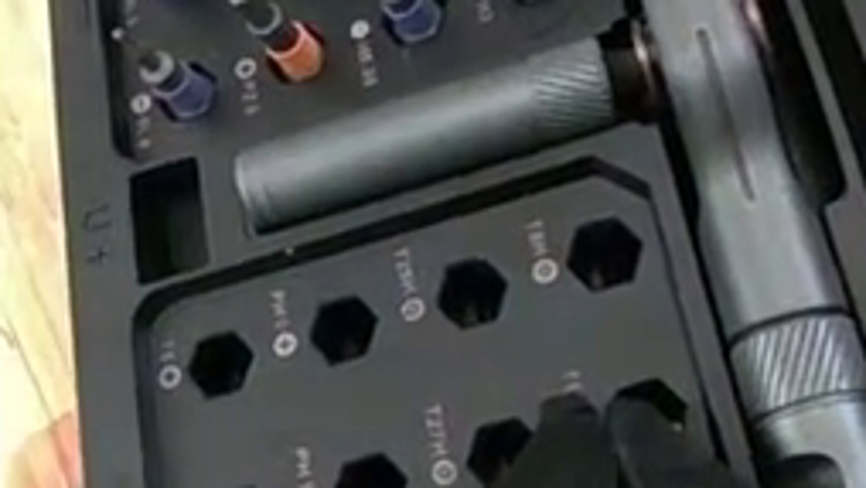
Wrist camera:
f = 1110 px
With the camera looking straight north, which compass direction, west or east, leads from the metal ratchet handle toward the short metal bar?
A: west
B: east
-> A
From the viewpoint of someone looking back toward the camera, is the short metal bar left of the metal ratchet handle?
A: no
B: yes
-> A
